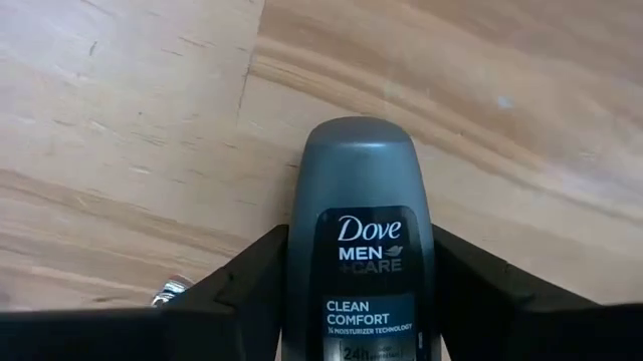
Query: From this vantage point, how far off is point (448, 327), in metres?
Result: 0.083
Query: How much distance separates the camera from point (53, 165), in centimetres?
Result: 10.1
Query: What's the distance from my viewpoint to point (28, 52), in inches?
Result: 3.5
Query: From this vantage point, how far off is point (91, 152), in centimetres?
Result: 10.0
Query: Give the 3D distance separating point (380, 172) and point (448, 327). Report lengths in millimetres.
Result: 44
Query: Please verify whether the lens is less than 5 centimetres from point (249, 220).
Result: no
